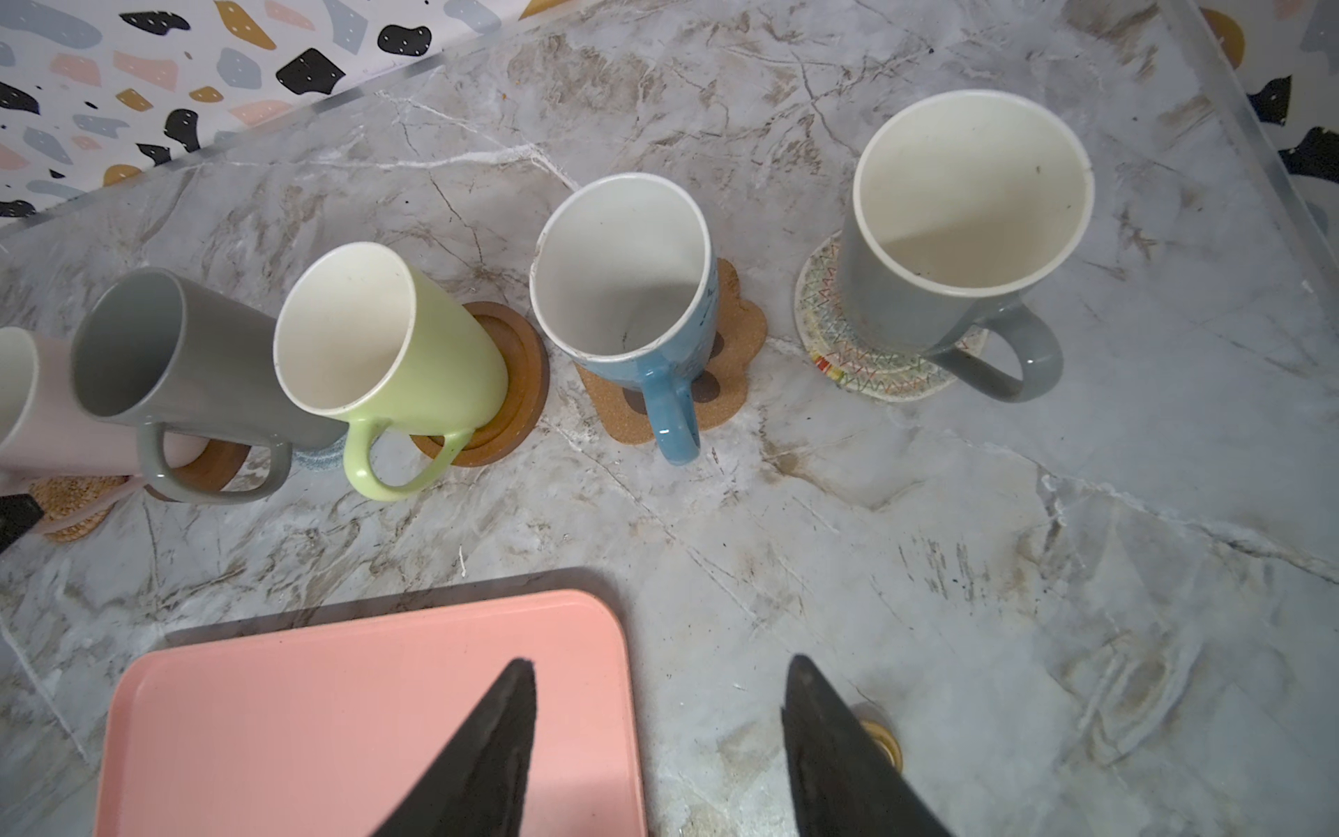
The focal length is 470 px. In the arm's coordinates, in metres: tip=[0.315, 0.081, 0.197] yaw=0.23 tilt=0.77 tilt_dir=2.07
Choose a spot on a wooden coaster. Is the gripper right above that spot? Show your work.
Wooden coaster: pixel (499, 437)
Where the gripper would land: (734, 597)
Offset right in the picture: about -0.146 m
Offset up in the picture: about 0.092 m
Picture right, in the arm's axes = (cos(yaw), sin(yaw)) = (cos(0.23), sin(0.23)) = (0.974, 0.228)
Picture up, in the arm's axes = (-sin(yaw), cos(yaw)) = (-0.228, 0.974)
Move = offset right * picture right + offset up * picture up = -0.146 * (0.974, 0.228) + 0.092 * (-0.228, 0.974) = (-0.163, 0.056) m
Goal = tip + move = (0.315, 0.081) + (-0.163, 0.056) = (0.152, 0.137) m
Distance to move = sqrt((-0.163)^2 + 0.056^2) = 0.172 m
Lined up (within 0.02 m)? 0.172 >= 0.02, so no
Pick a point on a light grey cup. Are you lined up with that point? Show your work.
Light grey cup: pixel (188, 350)
Where the gripper would land: (734, 597)
Offset right in the picture: about -0.258 m
Offset up in the picture: about 0.117 m
Picture right, in the arm's axes = (cos(yaw), sin(yaw)) = (cos(0.23), sin(0.23)) = (0.974, 0.228)
Picture up, in the arm's axes = (-sin(yaw), cos(yaw)) = (-0.228, 0.974)
Move = offset right * picture right + offset up * picture up = -0.258 * (0.974, 0.228) + 0.117 * (-0.228, 0.974) = (-0.278, 0.055) m
Goal = tip + move = (0.315, 0.081) + (-0.278, 0.055) = (0.037, 0.136) m
Distance to move = sqrt((-0.278)^2 + 0.055^2) = 0.283 m
Lined up (within 0.02 m)? 0.283 >= 0.02, so no
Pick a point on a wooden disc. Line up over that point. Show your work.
Wooden disc: pixel (220, 460)
Where the gripper would land: (734, 597)
Offset right in the picture: about -0.383 m
Offset up in the picture: about 0.088 m
Picture right, in the arm's axes = (cos(yaw), sin(yaw)) = (cos(0.23), sin(0.23)) = (0.974, 0.228)
Picture up, in the arm's axes = (-sin(yaw), cos(yaw)) = (-0.228, 0.974)
Move = offset right * picture right + offset up * picture up = -0.383 * (0.974, 0.228) + 0.088 * (-0.228, 0.974) = (-0.393, -0.002) m
Goal = tip + move = (0.315, 0.081) + (-0.393, -0.002) = (-0.078, 0.079) m
Distance to move = sqrt((-0.393)^2 + (-0.002)^2) = 0.393 m
Lined up to begin with (within 0.02 m)? 0.393 >= 0.02, so no
